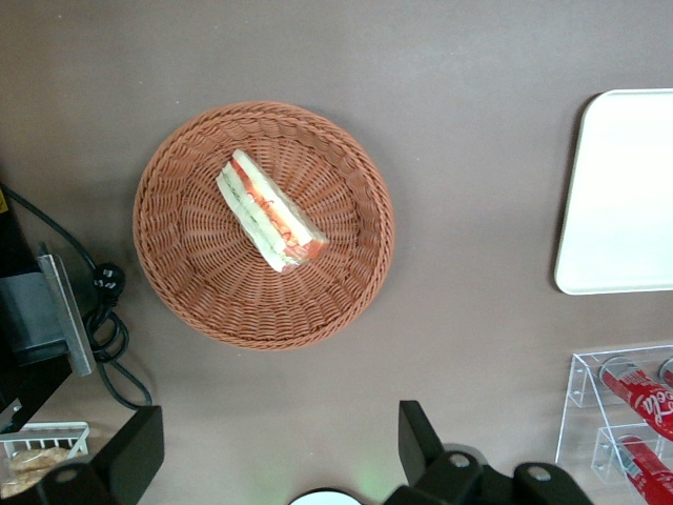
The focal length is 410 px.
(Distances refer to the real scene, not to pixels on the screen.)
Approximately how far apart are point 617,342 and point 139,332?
68.6 cm

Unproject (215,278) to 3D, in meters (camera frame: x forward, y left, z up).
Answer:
(0.512, 0.156, -0.025)

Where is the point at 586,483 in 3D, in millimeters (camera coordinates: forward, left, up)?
(687, -418, -382)

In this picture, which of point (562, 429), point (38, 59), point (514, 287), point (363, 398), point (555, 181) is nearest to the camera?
point (38, 59)

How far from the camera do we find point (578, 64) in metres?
0.481

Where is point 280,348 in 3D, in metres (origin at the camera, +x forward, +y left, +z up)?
(0.498, 0.072, -0.111)

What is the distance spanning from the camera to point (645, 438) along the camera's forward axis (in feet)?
2.155

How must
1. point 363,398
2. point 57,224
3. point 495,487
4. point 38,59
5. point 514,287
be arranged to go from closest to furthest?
point 495,487, point 38,59, point 57,224, point 514,287, point 363,398

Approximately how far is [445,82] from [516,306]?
0.319 metres

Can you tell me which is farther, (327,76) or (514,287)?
(514,287)

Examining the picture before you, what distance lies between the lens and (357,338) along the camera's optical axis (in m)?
0.573

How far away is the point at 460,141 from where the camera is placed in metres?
0.500

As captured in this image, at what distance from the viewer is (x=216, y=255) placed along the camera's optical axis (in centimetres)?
50.8

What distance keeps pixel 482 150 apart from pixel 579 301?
266 mm

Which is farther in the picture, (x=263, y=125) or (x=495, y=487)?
(x=263, y=125)

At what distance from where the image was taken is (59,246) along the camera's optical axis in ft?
1.638

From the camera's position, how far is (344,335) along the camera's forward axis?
57.0 cm

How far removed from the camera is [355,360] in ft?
1.916

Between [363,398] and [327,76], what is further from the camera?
[363,398]

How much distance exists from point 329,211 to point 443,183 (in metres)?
0.148

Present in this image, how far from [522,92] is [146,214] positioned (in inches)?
18.11

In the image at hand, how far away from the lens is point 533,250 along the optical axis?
1.809ft

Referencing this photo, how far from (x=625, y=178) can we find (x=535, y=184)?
0.118m
